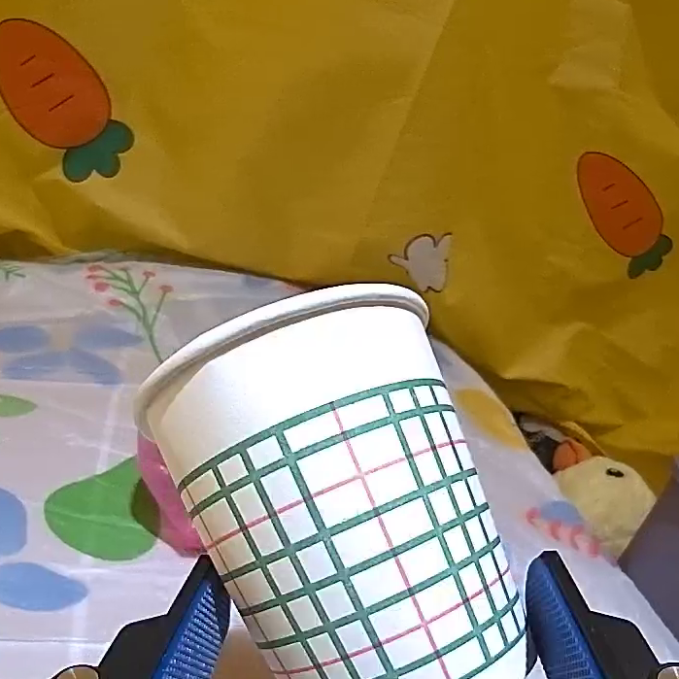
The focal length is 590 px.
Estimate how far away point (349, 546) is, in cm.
9.2
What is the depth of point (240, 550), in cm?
9.7
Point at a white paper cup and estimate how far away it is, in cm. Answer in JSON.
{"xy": [307, 431], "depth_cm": 9.3}
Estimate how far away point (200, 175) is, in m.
0.433
